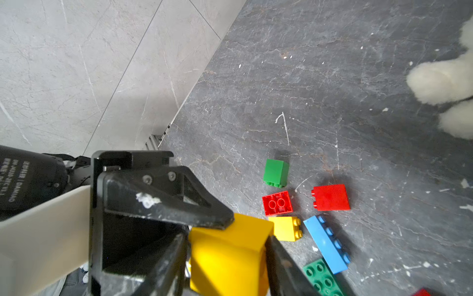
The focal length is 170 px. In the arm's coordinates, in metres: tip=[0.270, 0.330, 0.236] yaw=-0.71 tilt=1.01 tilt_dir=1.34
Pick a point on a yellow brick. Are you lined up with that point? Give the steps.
Yellow brick: at (230, 261)
Spot straight below the gripper: (306, 230)
Offset right in the image ≈ 0.008 m (measured in the arm's xy plane; from this camera angle, the point appears left of the landing spot)
Offset up in the image ≈ -0.006 m
Image right, in the arm's axes = (cos(yaw), sin(yaw)) = (cos(-0.71), sin(-0.71)) = (0.758, -0.652)
Image up, in the arm's axes = (-sin(yaw), cos(yaw)) = (0.652, 0.758)
Move = offset right * image right + offset up * image up = 0.008 * (0.758, -0.652) + (-0.006) * (0.652, 0.758) = (0.002, -0.010) m
New position = tip + move = (0.270, 0.330) + (0.002, -0.010) = (0.272, 0.320) m
Length of the move = sqrt(0.002^2 + (-0.010)^2) = 0.010 m
Lined up (within 0.02 m)? 0.010 < 0.02, so yes
